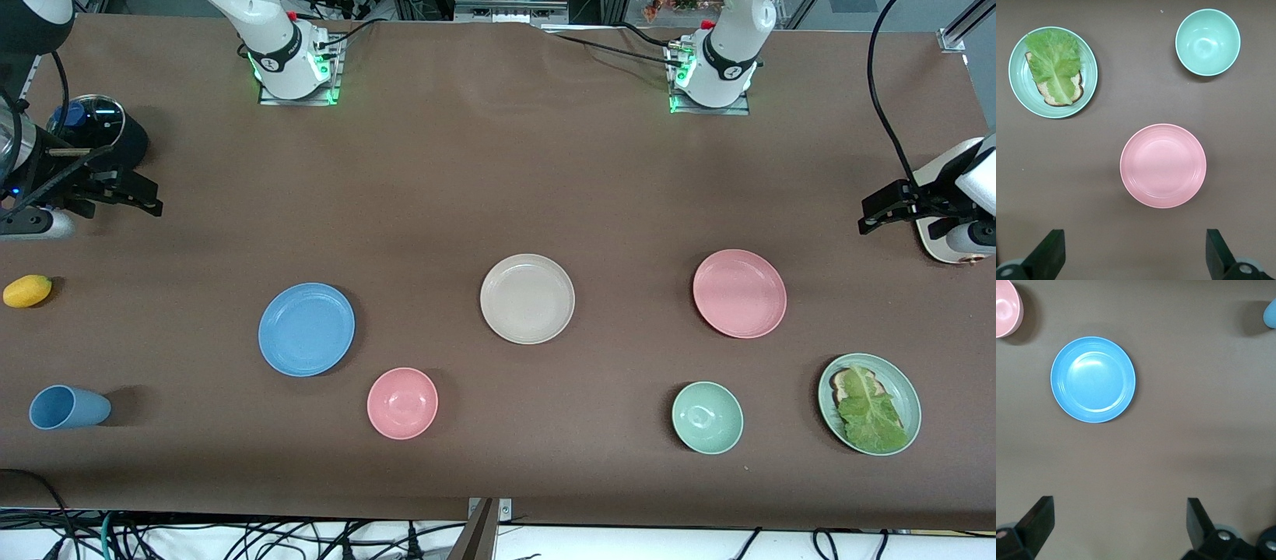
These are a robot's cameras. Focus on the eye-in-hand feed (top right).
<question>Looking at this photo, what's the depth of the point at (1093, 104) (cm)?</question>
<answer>57.0 centimetres</answer>
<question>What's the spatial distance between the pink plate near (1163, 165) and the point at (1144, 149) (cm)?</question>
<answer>5.9 centimetres</answer>
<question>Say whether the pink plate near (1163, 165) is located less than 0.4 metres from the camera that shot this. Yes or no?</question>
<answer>no</answer>
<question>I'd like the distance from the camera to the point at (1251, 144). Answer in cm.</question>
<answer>54.7 centimetres</answer>
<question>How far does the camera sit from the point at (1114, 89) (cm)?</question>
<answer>56.3 centimetres</answer>
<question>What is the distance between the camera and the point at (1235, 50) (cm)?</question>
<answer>49.2 centimetres</answer>
